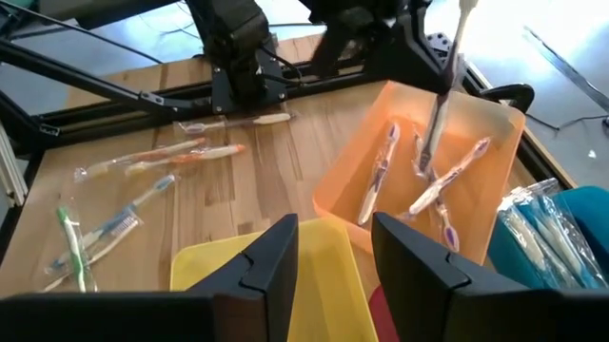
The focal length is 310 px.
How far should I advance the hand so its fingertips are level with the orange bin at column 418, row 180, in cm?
29.5
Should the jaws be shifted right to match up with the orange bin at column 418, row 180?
Yes
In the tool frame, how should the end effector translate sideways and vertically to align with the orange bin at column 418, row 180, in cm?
13.6 right and 10.6 down
